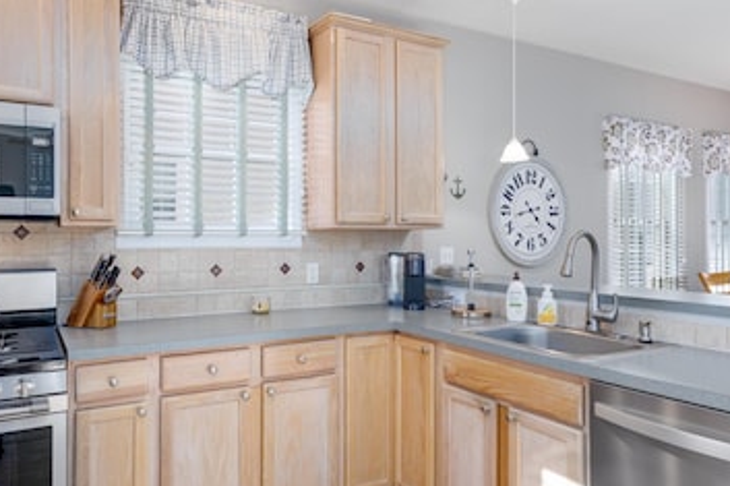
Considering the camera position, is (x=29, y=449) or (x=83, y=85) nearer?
(x=29, y=449)

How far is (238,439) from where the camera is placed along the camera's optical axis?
2276 mm

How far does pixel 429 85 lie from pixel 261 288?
150 centimetres

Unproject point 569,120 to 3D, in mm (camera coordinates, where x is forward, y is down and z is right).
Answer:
(4477, -945, 1538)

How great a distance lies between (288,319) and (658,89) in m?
4.16

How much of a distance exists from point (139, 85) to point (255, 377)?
152 cm

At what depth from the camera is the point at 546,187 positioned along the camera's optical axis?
4.30m

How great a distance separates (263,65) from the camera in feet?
9.43

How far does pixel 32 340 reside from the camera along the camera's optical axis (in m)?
2.03

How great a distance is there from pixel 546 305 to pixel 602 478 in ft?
3.03

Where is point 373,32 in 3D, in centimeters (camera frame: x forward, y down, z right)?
(301, -114, 2)

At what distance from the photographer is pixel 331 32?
2901mm

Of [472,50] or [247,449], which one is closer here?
[247,449]

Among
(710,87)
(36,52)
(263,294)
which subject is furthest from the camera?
(710,87)

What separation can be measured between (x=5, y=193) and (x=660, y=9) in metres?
3.84

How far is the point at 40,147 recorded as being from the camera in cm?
205

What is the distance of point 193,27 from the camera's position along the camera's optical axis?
2670mm

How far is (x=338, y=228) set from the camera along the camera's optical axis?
2.97 m

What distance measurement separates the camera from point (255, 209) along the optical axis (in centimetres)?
296

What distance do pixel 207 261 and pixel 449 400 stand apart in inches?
53.0

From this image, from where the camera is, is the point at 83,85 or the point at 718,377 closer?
the point at 718,377

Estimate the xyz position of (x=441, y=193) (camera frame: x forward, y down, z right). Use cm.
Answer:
(329, -29, 42)

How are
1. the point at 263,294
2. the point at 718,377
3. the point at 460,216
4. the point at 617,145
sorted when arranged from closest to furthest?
the point at 718,377, the point at 263,294, the point at 460,216, the point at 617,145
